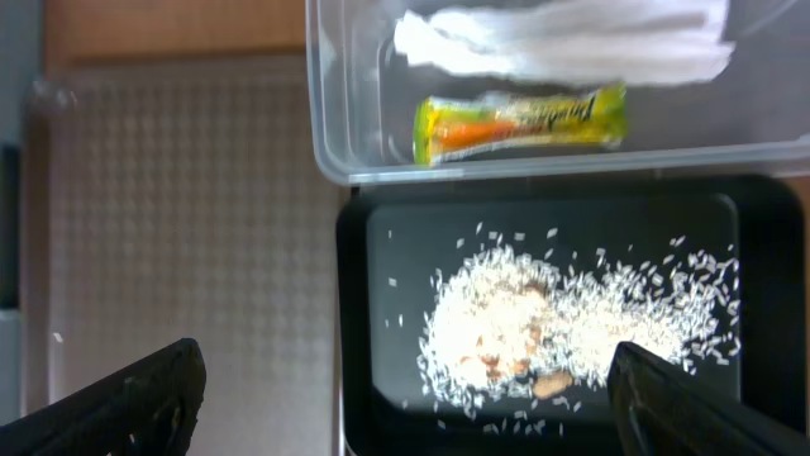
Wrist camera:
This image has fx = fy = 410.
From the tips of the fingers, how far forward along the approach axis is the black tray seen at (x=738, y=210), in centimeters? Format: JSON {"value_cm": 17}
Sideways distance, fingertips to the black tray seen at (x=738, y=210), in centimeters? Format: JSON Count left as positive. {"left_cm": -21}
